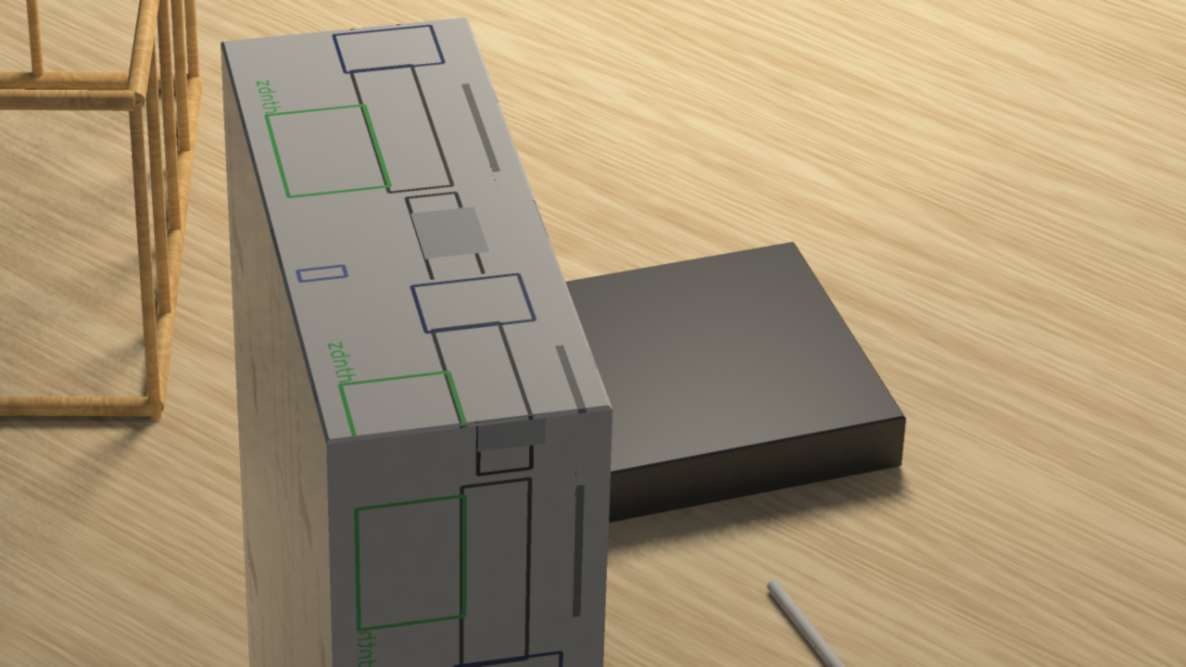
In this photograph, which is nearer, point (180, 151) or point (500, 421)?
point (500, 421)

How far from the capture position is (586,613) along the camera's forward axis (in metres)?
0.792

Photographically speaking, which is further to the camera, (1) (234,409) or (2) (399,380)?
(1) (234,409)

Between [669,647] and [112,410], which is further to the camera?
[112,410]

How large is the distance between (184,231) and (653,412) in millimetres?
194

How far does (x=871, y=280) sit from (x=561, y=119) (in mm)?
140

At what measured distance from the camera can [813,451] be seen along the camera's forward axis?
108.1 cm

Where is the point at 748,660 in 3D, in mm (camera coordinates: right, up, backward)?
(45, -95, -1025)

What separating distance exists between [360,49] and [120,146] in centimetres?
37.6

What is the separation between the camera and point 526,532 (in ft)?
2.536

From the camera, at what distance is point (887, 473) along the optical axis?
1094 mm

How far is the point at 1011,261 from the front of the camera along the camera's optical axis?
1.186m

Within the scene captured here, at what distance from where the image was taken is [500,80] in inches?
49.92

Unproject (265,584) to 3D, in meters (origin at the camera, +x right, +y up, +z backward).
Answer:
(-0.086, -0.066, -0.919)

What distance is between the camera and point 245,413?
92.0cm

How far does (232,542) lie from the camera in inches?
41.76

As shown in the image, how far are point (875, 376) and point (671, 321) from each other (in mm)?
69

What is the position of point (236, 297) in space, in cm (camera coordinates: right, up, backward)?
(-9.2, 0.9, -90.6)

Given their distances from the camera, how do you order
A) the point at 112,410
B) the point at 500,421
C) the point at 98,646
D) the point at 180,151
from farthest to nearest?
the point at 180,151 > the point at 112,410 > the point at 98,646 > the point at 500,421

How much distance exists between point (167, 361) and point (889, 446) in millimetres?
232

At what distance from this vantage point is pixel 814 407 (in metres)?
1.087

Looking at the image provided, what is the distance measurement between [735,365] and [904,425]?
2.26 inches

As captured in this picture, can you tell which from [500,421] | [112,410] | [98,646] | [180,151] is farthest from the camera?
[180,151]
